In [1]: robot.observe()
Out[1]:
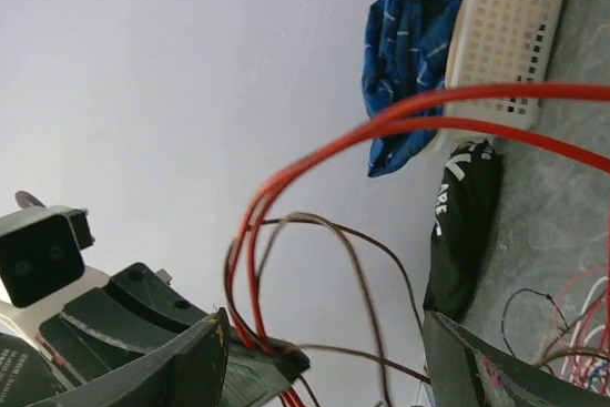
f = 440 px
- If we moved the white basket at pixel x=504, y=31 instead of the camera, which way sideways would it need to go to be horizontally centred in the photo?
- Left.
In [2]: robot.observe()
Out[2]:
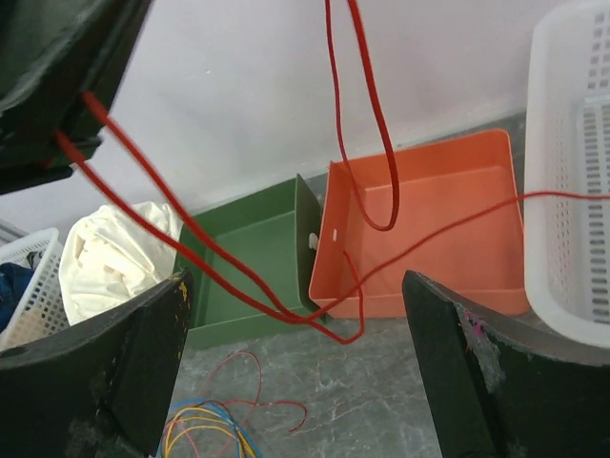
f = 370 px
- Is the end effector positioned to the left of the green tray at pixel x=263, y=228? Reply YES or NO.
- NO.
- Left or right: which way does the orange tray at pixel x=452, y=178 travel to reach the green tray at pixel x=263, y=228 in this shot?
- Left.
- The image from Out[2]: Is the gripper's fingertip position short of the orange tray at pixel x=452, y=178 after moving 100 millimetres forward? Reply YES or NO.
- YES.
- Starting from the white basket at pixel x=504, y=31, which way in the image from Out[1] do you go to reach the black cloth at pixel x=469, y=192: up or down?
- Down.
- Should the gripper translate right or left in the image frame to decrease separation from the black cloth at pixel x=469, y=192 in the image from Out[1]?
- Right.
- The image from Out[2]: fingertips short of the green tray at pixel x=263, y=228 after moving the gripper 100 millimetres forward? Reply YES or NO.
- YES.
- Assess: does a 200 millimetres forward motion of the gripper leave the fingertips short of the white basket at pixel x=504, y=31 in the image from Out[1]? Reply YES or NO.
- YES.
